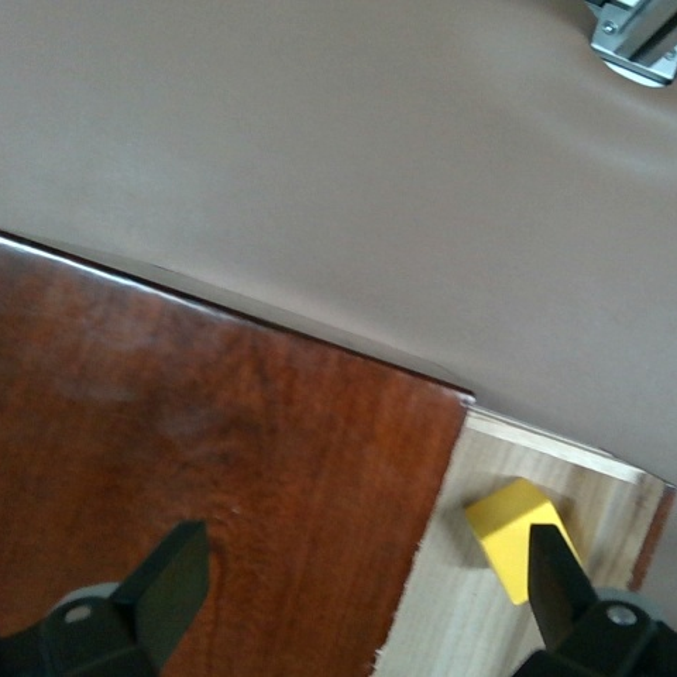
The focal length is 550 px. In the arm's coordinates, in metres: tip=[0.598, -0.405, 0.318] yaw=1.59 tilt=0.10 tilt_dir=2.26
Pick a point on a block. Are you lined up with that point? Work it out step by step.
Block: at (502, 518)
Spot straight below the gripper: (365, 461)
Error right in the image ~ 0.084 m
Error up in the image ~ -0.051 m
Image right, in the arm's axes = (cos(yaw), sin(yaw)) = (cos(1.59), sin(1.59)) = (-0.019, 1.000)
Image up, in the arm's axes = (-sin(yaw), cos(yaw)) = (-1.000, -0.019)
Move = error right * image right + error up * image up = 0.084 * (-0.019, 1.000) + (-0.051) * (-1.000, -0.019) = (0.049, 0.085) m
Target = tip + move = (0.598, -0.405) + (0.049, 0.085) = (0.647, -0.320) m
Distance to move = sqrt(0.049**2 + 0.085**2) = 0.098 m
Lined up (within 0.02 m)? 0.098 >= 0.02, so no
